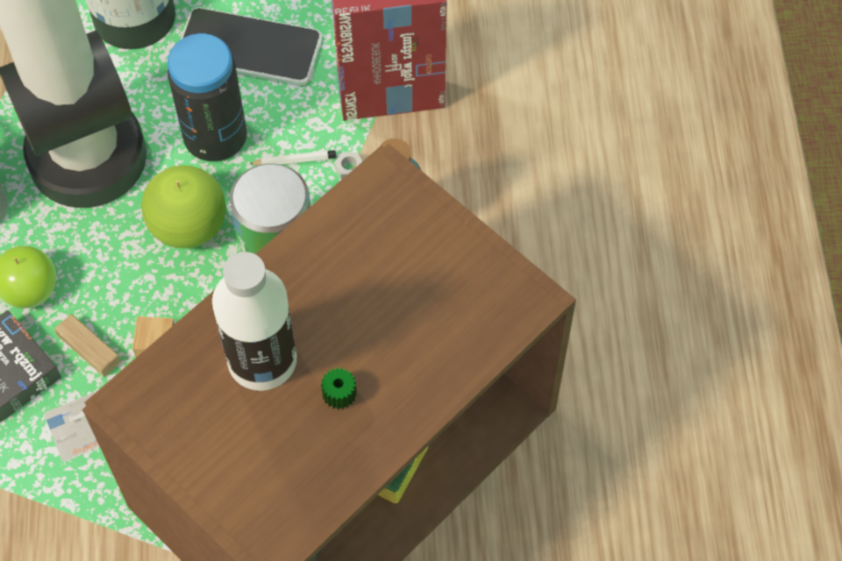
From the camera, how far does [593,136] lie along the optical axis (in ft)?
5.516

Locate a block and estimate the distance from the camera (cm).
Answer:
(88, 345), 155.3 cm

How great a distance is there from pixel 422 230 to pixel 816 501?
45.2 cm

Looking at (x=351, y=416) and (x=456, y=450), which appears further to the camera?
(x=456, y=450)

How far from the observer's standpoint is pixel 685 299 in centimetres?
159.6

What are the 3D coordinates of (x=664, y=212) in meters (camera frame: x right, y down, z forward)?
(0.242, -0.067, 1.640)

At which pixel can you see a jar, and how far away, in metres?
(207, 97), 1.560 metres

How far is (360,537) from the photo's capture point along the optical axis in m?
1.474

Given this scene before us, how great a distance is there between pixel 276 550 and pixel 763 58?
0.799 metres

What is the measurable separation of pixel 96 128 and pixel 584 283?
0.489 m

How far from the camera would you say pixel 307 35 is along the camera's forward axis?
1729 mm

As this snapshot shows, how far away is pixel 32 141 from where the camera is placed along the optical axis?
152.7cm

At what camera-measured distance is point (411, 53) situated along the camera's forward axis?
5.255ft

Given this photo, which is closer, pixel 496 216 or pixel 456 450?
pixel 456 450

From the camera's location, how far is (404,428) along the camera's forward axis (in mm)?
1288

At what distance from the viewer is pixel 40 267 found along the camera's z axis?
1556 mm

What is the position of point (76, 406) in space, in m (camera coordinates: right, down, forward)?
(-0.322, 0.118, 1.544)

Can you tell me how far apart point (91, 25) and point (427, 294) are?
23.79 inches

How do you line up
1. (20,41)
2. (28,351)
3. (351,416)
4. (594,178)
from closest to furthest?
(351,416), (20,41), (28,351), (594,178)
